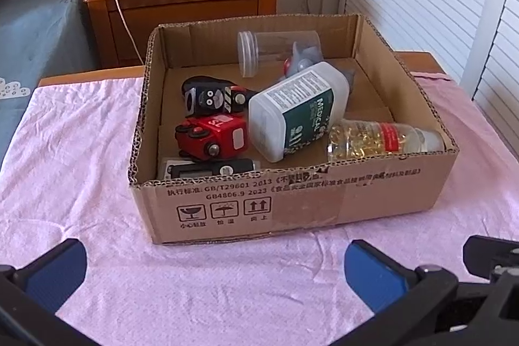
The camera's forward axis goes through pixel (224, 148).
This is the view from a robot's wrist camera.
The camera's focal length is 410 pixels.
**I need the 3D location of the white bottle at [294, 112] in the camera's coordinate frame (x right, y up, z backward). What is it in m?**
(0.063, 0.028, -0.320)

